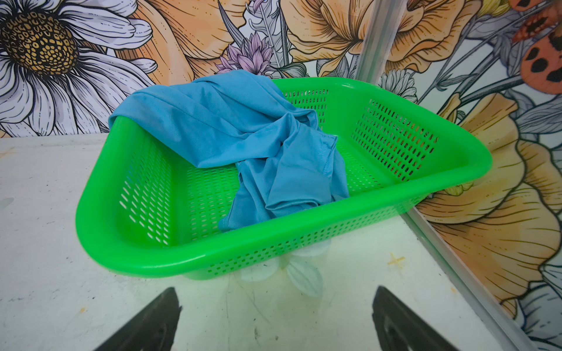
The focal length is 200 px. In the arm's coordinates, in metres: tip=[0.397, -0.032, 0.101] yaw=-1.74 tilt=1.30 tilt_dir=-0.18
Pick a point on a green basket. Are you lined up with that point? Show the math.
Green basket: at (97, 218)
Where the gripper would land if lowered straight down: (269, 346)
Gap right in the picture ≈ -0.110 m
Gap up in the picture ≈ 0.043 m
Picture right, in the arm's axes = (cos(yaw), sin(yaw)) = (cos(-1.74), sin(-1.74)) = (-0.168, -0.986)
Picture up, in the arm's axes = (-sin(yaw), cos(yaw)) = (0.986, -0.168)
Move = gap right × picture right + gap up × picture up = -0.110 × (-0.168, -0.986) + 0.043 × (0.986, -0.168) = (0.061, 0.101) m
New position = tip + move = (0.397, -0.032) + (0.061, 0.101) = (0.458, 0.069) m
Length of the move = √(0.061² + 0.101²) = 0.118 m
Lined up (within 0.02 m)? 0.118 ≥ 0.02, so no
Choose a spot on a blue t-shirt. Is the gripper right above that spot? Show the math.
Blue t-shirt: at (231, 127)
Where the gripper would land if lowered straight down: (269, 346)
Gap right in the picture ≈ -0.066 m
Gap up in the picture ≈ 0.258 m
Picture right, in the arm's axes = (cos(yaw), sin(yaw)) = (cos(-1.74), sin(-1.74)) = (-0.168, -0.986)
Picture up, in the arm's axes = (-sin(yaw), cos(yaw)) = (0.986, -0.168)
Move = gap right × picture right + gap up × picture up = -0.066 × (-0.168, -0.986) + 0.258 × (0.986, -0.168) = (0.265, 0.022) m
New position = tip + move = (0.397, -0.032) + (0.265, 0.022) = (0.662, -0.010) m
Length of the move = √(0.265² + 0.022²) = 0.266 m
Lined up (within 0.02 m)? 0.266 ≥ 0.02, so no
